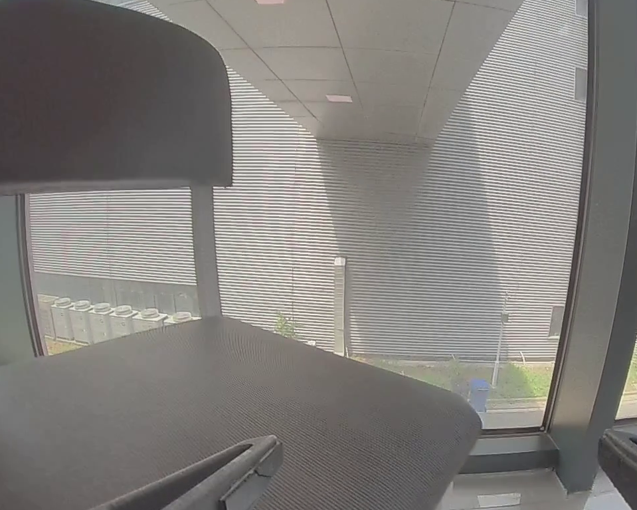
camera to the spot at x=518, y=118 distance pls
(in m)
0.570
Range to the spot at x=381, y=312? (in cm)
68.9
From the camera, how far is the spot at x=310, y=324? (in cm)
72.6
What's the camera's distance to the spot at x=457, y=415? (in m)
0.217
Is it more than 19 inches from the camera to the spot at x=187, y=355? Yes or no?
No.
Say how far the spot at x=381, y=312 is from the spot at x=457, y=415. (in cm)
47.3
